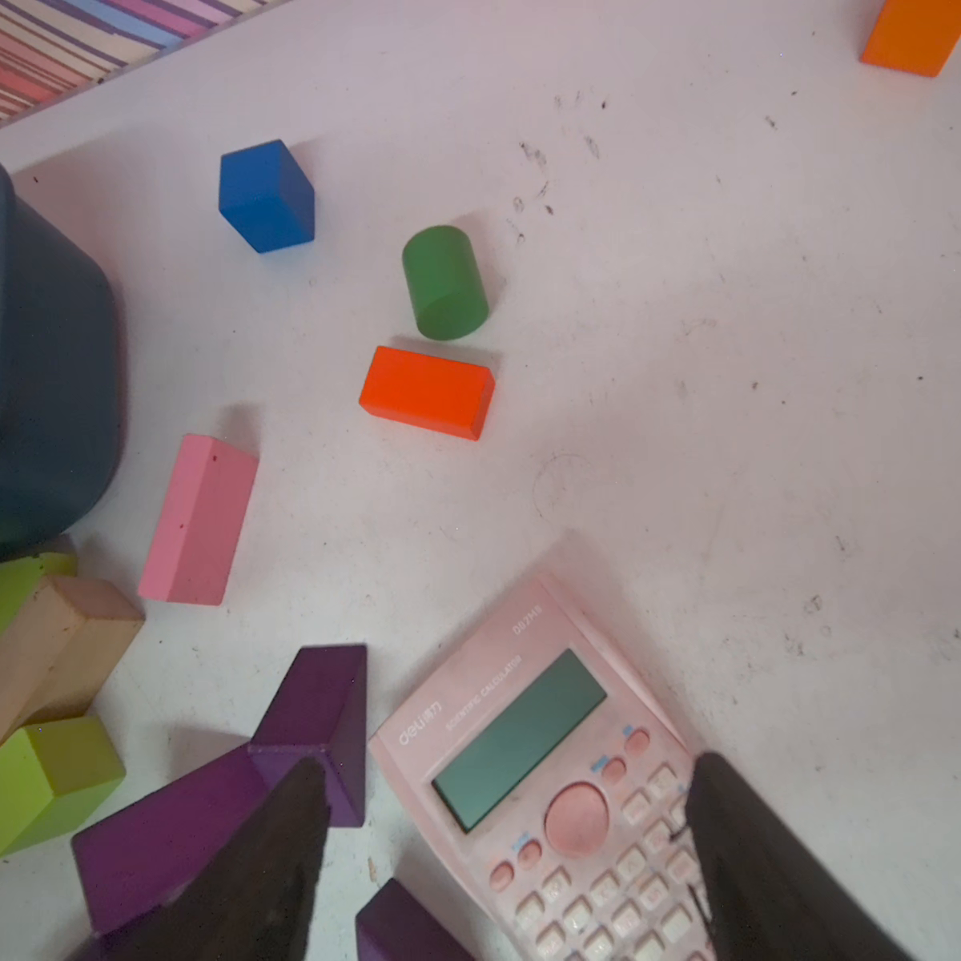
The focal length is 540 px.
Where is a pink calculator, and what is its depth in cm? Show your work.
Pixel: (536, 748)
Edges: (466, 890), (675, 726)
Apparent size = √((675 - 466)² + (890 - 726)²) = 266 px
Actual size ≈ 8.2 cm
Distance from the camera = focal length × actual size / apparent size = 540 × 8.2 / 266 = 16.6 cm
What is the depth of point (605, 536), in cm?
20.2
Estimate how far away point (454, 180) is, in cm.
25.5
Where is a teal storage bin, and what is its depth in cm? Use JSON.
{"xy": [46, 398], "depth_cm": 21.3}
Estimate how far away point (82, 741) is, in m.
0.213
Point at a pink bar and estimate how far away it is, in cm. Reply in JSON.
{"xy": [199, 520], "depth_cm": 21.0}
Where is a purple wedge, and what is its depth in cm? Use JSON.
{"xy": [180, 823], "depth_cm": 18.5}
